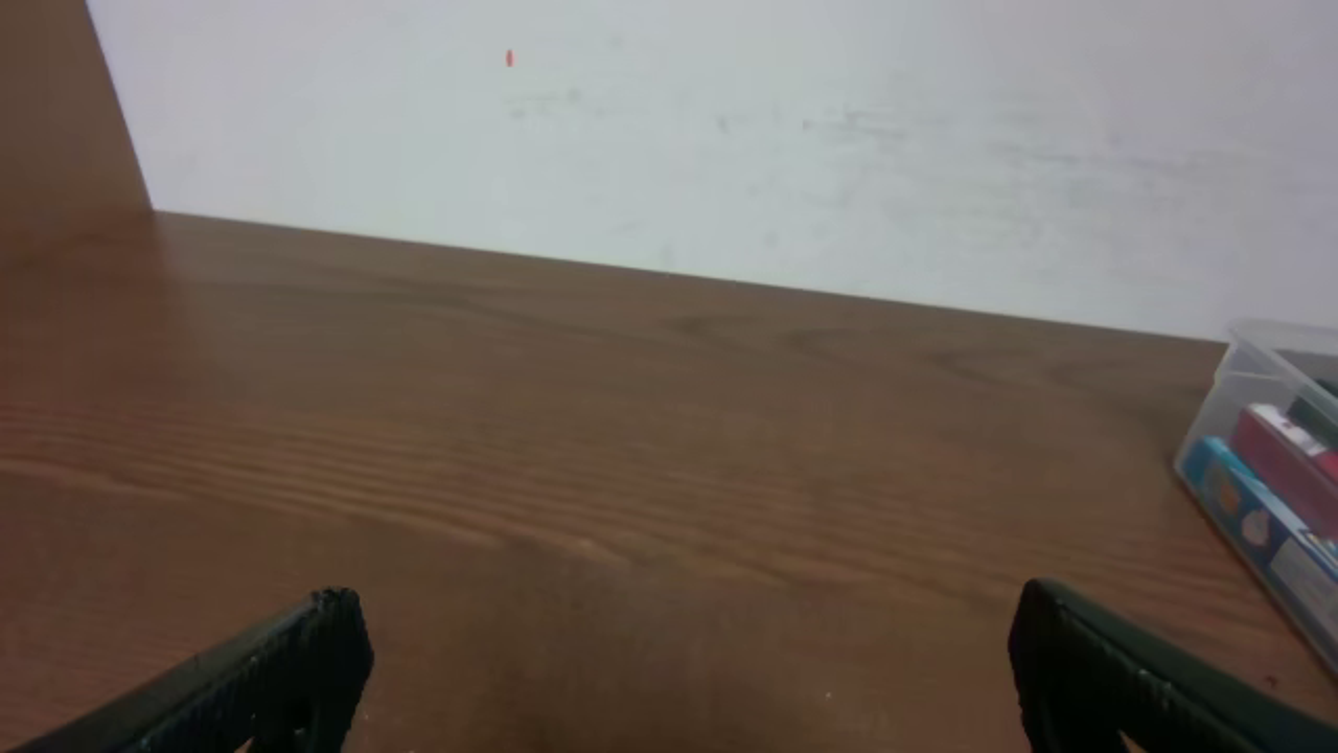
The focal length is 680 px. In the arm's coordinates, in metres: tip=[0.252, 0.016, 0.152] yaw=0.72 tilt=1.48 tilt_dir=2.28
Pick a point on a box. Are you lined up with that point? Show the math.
Box: at (1257, 459)
Spot straight below the gripper: below the picture
Gap right in the picture ≈ 0.334 m
Gap up in the picture ≈ 0.230 m
Picture right, in the arm's axes = (cos(yaw), sin(yaw)) = (cos(0.72), sin(0.72)) = (0.752, 0.659)
Picture up, in the arm's axes = (-sin(yaw), cos(yaw)) = (-0.659, 0.752)
Move = gap right × picture right + gap up × picture up = 0.334 × (0.752, 0.659) + 0.230 × (-0.659, 0.752) = (0.100, 0.393) m
New position = tip + move = (0.252, 0.016) + (0.100, 0.393) = (0.352, 0.409) m
Distance to move = √(0.100² + 0.393²) = 0.406 m
Lined up (within 0.02 m)? 0.406 ≥ 0.02, so no
